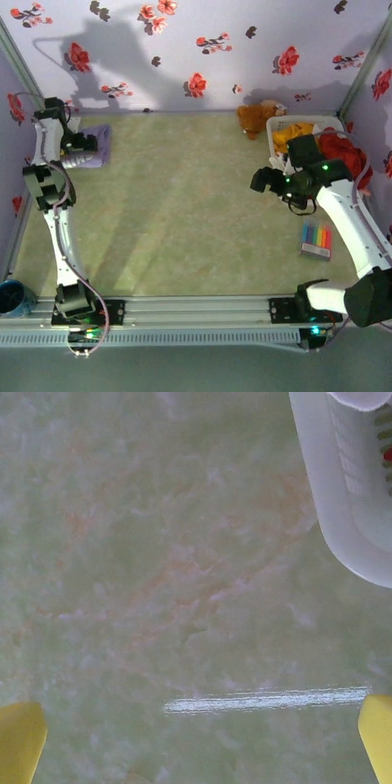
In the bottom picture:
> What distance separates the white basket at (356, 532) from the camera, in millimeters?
142 mm
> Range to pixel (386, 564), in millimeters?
137 mm
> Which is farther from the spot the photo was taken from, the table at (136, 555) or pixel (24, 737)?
the table at (136, 555)
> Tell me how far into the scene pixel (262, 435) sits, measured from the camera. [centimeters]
24.5 cm
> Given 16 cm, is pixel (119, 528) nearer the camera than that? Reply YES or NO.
NO
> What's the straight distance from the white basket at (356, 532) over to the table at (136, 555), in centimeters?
20.4 cm
